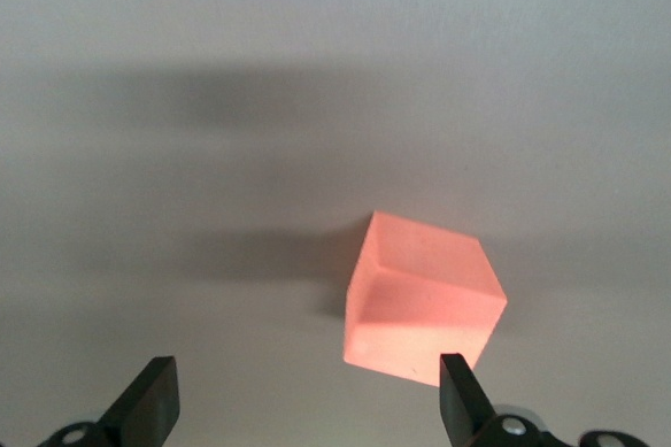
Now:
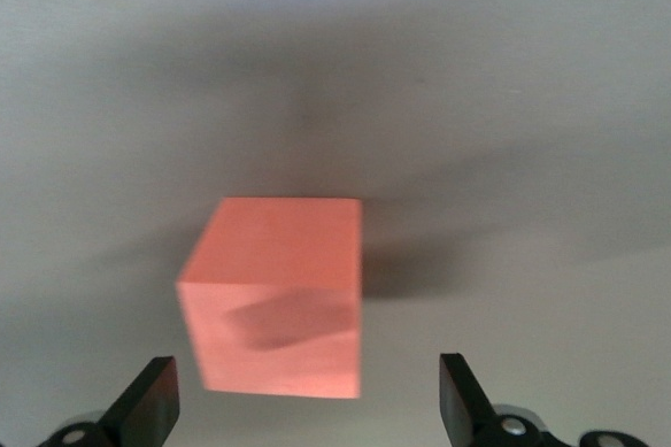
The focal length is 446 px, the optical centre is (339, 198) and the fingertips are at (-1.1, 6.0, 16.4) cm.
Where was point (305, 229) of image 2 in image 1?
[449, 251]
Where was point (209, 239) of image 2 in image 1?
[378, 239]
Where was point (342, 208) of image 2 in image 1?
[470, 243]
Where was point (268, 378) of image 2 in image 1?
[404, 359]
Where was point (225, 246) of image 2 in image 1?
[394, 247]
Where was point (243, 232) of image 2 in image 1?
[402, 241]
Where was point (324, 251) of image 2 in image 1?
[470, 271]
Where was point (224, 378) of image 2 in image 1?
[364, 353]
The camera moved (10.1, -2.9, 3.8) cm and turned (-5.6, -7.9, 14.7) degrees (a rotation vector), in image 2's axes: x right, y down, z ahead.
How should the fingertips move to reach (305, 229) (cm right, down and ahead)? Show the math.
Same point in image 1: (449, 251)
Lens distortion: small
With the camera's turn undone = (449, 251) rotated by (5.6, 7.9, -14.7) degrees = (521, 170)
Parallax in x = 521 - 305 = 216 px
Pixels from centre = 521 - 339 = 182 px
Depth = (focal length × move right - pixels from centre × move ahead) / parallax = (446 × 10.1 - 182 × 3.8) / 216 = (4504.6 - 691.6) / 216 = 3813 / 216 = 17.7 cm
Right of the camera = (x - centre x) × depth / focal length = (305 - 339) × 17.7 / 446 = -1.3 cm
Down from the camera = (y - centre y) × depth / focal length = (229 - 198) × 17.7 / 446 = 1.2 cm
Offset = (right, down, depth) - fingertips = (-1.3, 1.2, 17.7) - (-1.1, 6.0, 16.4) = (-0.2, -4.8, 1.3) cm
Between the fingers? no
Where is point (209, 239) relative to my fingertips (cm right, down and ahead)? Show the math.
Same point in image 1: (378, 239)
Lens distortion: small
With the camera's turn undone = (378, 239) rotated by (5.6, 7.9, -14.7) degrees = (444, 177)
Parallax in x = 444 - 209 = 235 px
Pixels from centre = 444 - 339 = 105 px
Depth = (focal length × move right - pixels from centre × move ahead) / parallax = (446 × 10.1 - 105 × 3.8) / 235 = (4504.6 - 399) / 235 = 4105.6 / 235 = 17.5 cm
Right of the camera = (x - centre x) × depth / focal length = (209 - 339) × 17.5 / 446 = -5.1 cm
Down from the camera = (y - centre y) × depth / focal length = (239 - 198) × 17.5 / 446 = 1.6 cm
Offset = (right, down, depth) - fingertips = (-5.1, 1.6, 17.5) - (-1.1, 6.0, 16.4) = (-4.0, -4.4, 1.1) cm
Between the fingers? no
